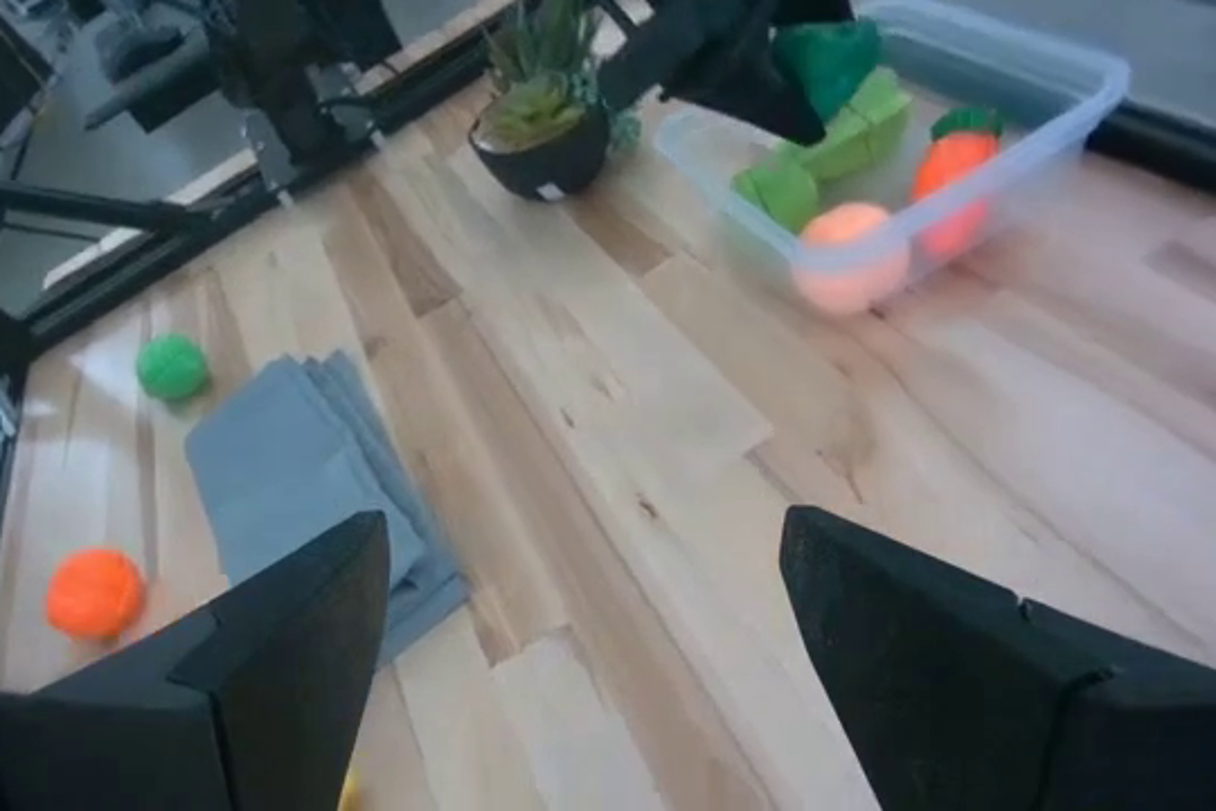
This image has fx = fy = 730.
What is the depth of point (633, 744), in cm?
29.4
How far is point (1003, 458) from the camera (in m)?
0.31
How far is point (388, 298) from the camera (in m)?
0.55
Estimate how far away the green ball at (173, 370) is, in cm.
56.2
